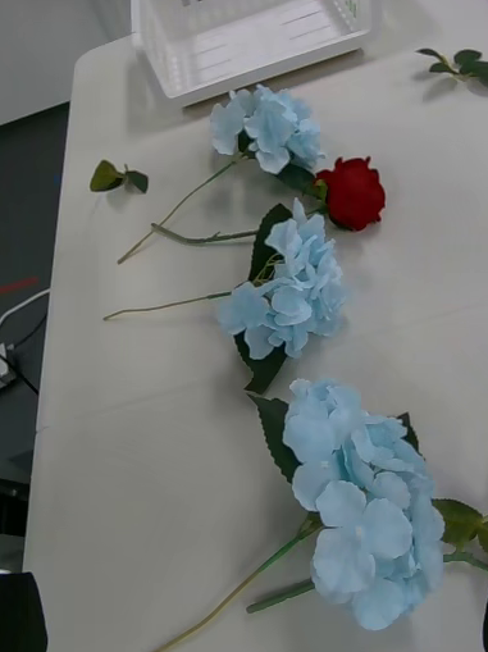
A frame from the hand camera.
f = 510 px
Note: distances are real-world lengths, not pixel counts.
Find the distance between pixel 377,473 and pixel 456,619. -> 0.131 m
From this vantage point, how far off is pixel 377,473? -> 0.322 m
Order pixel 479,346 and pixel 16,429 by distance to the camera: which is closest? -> Pixel 479,346
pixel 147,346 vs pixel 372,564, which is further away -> Pixel 147,346
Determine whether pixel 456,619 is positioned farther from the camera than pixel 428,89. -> No
